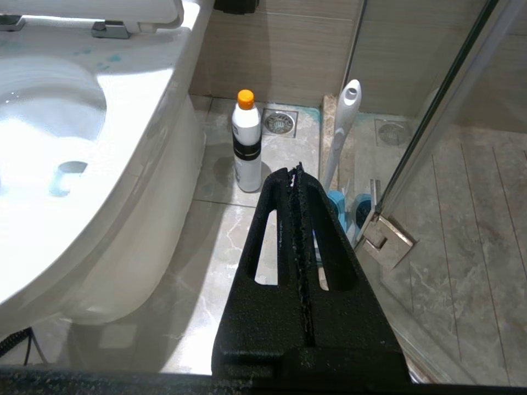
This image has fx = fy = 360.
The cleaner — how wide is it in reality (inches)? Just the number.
2.4
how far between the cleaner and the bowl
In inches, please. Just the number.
17.0
